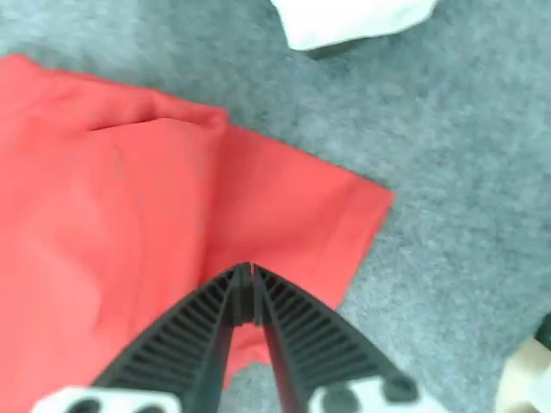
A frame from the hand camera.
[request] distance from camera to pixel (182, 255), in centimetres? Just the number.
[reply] 17.9
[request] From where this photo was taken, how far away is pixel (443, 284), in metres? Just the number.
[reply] 0.184
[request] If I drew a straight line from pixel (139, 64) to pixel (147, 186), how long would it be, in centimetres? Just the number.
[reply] 6.9
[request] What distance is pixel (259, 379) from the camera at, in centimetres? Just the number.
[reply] 20.6
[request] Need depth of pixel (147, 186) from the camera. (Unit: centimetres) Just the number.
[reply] 18.0
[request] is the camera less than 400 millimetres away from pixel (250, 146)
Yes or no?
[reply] Yes.
